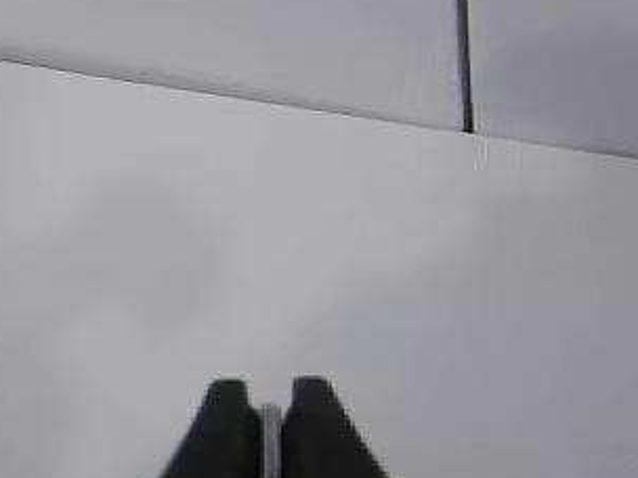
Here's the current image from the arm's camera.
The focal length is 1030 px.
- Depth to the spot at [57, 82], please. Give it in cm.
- 49.0 centimetres.
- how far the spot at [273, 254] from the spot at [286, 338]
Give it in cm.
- 4.0 centimetres.
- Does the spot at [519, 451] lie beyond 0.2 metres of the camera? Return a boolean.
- True
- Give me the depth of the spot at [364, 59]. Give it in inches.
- 16.6 inches.
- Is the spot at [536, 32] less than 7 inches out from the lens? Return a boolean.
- False
